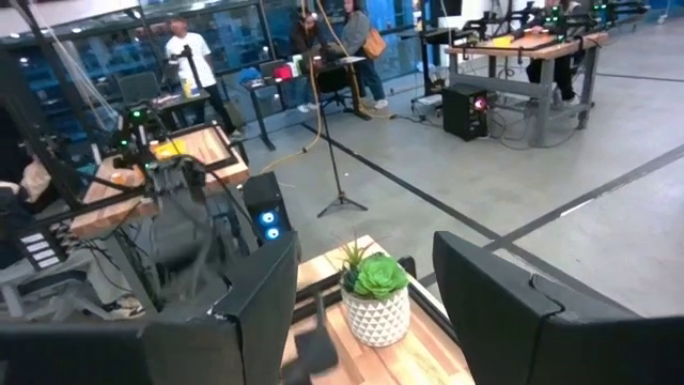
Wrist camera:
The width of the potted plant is 12.8 cm.
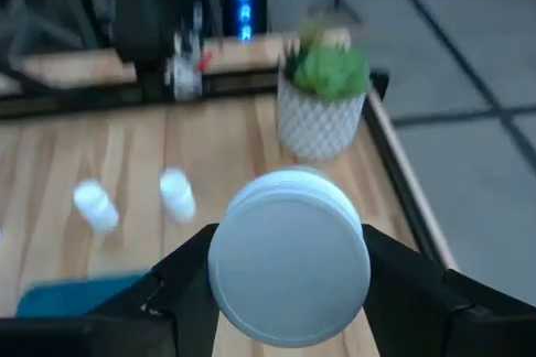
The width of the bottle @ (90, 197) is 4.1 cm.
